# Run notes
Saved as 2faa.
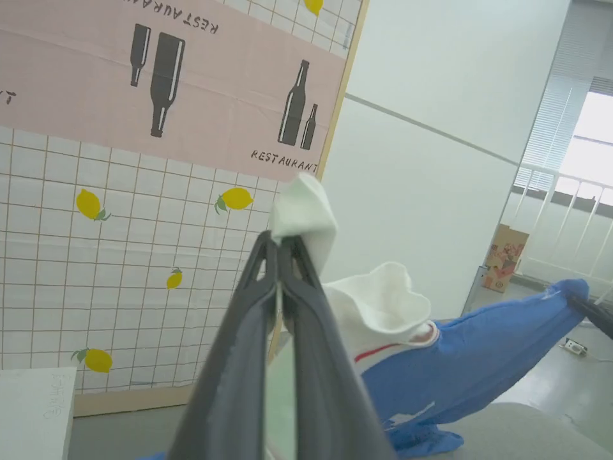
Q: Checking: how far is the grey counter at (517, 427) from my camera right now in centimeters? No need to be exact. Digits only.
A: 53
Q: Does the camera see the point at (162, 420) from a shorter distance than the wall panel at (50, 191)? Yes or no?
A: no
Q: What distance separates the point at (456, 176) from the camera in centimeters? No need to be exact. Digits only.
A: 131
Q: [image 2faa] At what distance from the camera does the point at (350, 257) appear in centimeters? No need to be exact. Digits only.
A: 116
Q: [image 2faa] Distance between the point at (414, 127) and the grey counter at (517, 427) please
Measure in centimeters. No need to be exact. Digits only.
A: 89
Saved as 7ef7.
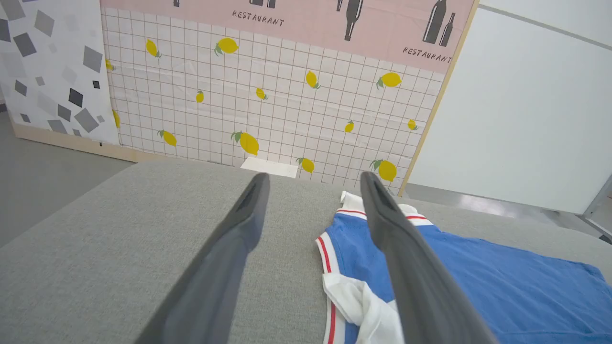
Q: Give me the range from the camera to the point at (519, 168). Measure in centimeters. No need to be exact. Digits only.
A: 114
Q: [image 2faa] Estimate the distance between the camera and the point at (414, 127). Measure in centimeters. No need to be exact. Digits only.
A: 111
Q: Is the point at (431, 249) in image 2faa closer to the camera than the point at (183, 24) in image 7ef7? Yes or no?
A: no
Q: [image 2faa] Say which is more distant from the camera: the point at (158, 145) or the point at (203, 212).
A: point at (203, 212)
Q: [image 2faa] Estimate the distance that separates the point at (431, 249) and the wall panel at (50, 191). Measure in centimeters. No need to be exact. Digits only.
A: 133
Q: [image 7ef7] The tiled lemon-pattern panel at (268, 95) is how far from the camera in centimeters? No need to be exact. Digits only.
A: 89
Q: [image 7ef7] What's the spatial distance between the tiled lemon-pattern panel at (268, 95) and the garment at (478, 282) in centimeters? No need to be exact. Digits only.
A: 81
